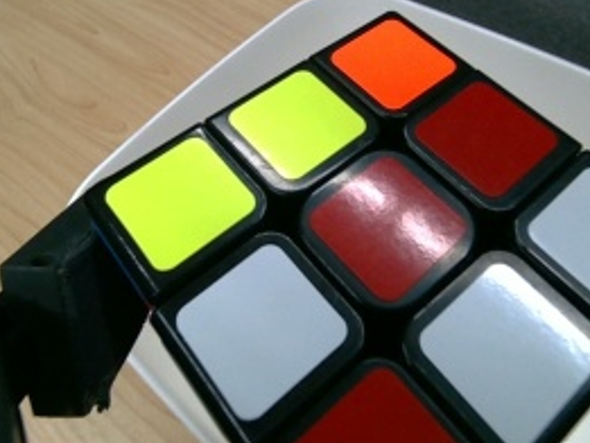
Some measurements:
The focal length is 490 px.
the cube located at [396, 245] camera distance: 2.7 inches.
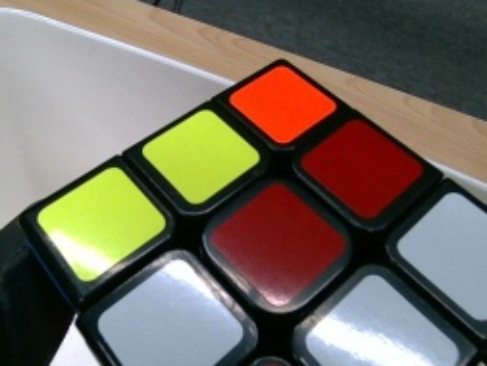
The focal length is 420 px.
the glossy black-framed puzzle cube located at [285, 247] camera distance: 2.7 inches.
